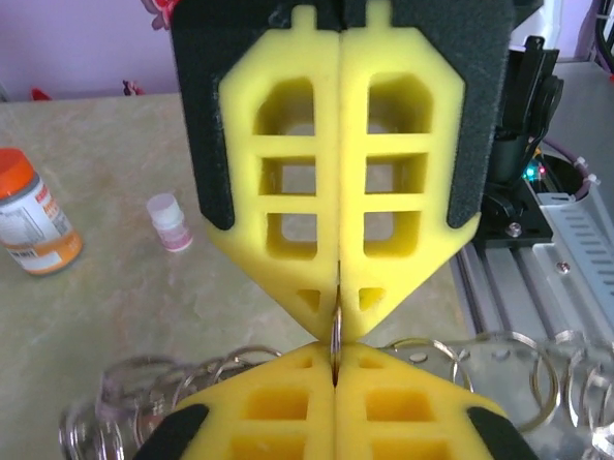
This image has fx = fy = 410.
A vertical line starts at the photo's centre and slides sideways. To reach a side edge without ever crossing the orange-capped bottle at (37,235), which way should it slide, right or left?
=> right
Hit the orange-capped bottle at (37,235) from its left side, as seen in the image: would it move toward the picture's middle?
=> yes
